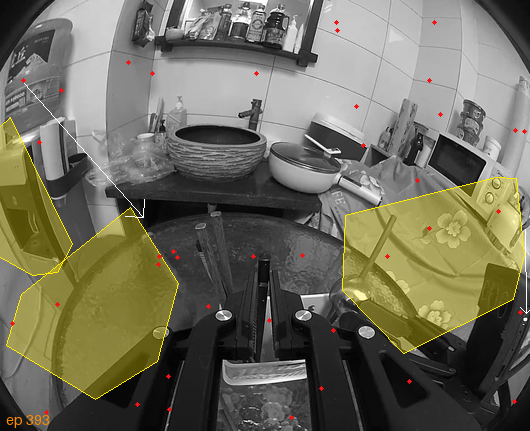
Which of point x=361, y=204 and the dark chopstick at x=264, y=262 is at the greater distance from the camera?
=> point x=361, y=204
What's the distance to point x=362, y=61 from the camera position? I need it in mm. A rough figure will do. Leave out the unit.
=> 794
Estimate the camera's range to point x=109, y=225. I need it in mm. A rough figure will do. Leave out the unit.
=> 705
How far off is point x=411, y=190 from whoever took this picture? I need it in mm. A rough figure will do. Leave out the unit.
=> 767
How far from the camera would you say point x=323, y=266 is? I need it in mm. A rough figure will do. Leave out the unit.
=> 464
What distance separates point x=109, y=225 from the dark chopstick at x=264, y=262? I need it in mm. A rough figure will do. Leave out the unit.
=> 897
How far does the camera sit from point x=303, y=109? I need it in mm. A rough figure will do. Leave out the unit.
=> 951
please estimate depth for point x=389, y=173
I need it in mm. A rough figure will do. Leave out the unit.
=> 900
